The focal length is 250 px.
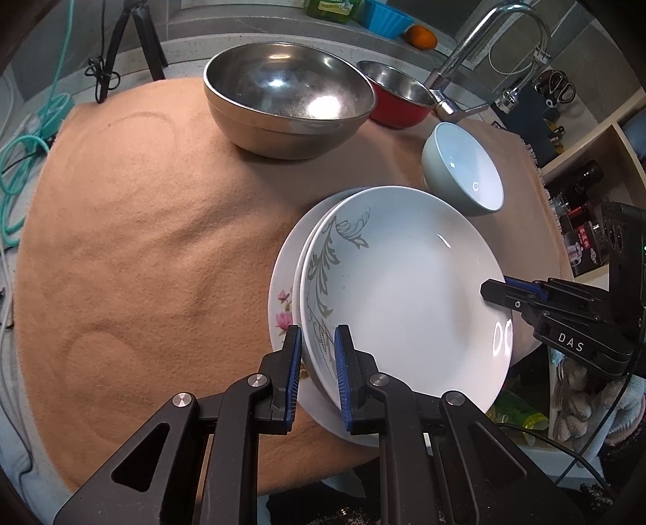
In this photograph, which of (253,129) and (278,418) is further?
(253,129)

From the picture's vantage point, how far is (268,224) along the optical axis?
7.22 inches

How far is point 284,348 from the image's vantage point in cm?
9.6

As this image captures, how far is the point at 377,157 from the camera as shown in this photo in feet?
0.782

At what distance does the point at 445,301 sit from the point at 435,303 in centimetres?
1.1

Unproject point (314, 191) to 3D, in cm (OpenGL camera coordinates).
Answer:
(-0.4, 6.4, -20.2)

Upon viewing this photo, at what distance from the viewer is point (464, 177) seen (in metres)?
0.241

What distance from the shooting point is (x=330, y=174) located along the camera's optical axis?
0.212 metres

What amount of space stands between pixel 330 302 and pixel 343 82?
207mm

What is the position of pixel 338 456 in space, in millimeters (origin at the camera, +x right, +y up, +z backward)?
(15, -142, -147)

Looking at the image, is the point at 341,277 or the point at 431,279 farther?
the point at 431,279

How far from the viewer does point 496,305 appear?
167mm

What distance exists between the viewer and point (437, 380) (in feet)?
0.497

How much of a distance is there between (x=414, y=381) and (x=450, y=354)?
0.039 metres

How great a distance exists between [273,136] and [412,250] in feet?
0.425

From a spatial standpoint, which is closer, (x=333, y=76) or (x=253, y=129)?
(x=253, y=129)

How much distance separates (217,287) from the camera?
15.9 cm
